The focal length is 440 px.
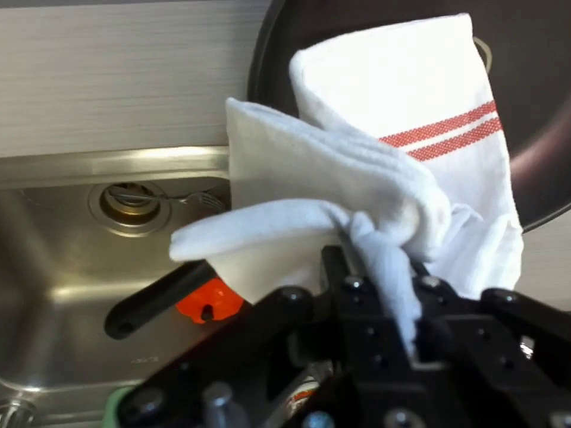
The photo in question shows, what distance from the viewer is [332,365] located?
0.410 feet

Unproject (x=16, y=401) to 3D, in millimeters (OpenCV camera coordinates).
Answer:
(-392, 274, 635)

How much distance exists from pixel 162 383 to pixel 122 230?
60.8 centimetres

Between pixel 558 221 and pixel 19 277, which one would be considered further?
pixel 19 277

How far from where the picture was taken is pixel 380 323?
0.103 meters

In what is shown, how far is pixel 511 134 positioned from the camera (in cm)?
37.6

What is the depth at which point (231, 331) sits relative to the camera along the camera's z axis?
10.7 centimetres

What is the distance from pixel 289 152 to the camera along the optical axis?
17.6 centimetres

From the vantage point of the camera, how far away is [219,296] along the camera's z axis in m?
0.612

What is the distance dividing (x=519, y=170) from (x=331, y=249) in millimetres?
304

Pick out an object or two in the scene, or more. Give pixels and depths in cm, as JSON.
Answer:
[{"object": "fork", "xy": [200, 199], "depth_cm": 62.9}, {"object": "tea towel", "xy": [354, 178], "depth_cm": 16.5}, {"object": "sink", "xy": [68, 169], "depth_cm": 36.3}]

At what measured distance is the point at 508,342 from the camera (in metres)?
0.097

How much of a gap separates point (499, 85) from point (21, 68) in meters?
0.357

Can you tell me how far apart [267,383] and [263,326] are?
0.018m

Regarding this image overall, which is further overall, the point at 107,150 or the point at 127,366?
the point at 127,366

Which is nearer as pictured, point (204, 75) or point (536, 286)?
point (204, 75)

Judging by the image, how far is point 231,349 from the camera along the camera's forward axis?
0.100 metres

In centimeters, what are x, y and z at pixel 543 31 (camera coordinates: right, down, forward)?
(18.8, -13.3, 32.0)
